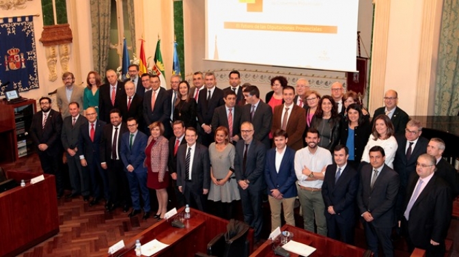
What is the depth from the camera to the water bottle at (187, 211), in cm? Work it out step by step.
Edge pixels: (187, 204), (187, 218)
Actual size across the line of sight ~ 16.1 cm
Size in pixels = 218 - 204 = 14 px
Focal length ~ 530 px
Depth = focal length * actual size / size in pixels = 530 * 16.1 / 14 = 609.5 cm
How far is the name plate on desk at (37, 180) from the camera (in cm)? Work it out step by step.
Edge pixels: (30, 182), (44, 176)
Actual size across the line of sight ~ 18.9 cm
Size in pixels = sqrt((44 - 30)**2 + (182 - 176)**2) = 15 px
Depth = focal length * actual size / size in pixels = 530 * 18.9 / 15 = 667.8 cm
